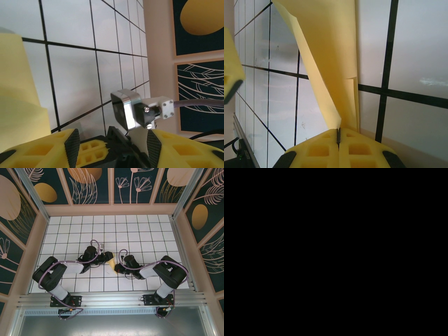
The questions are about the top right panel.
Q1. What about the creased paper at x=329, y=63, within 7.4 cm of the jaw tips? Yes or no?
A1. Yes.

